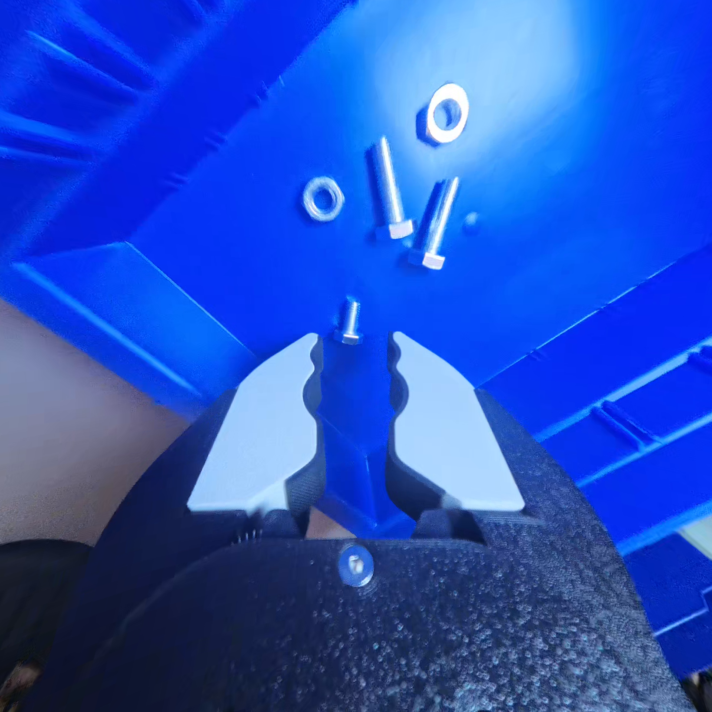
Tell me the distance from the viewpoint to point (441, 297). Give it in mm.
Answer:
165 millimeters
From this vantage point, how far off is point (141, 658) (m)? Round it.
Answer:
0.04 meters
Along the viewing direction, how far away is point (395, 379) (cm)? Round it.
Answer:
10 centimeters
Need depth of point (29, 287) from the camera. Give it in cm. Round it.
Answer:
9 centimeters
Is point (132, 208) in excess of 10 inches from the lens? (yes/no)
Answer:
no
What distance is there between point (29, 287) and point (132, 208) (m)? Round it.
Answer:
0.04 meters
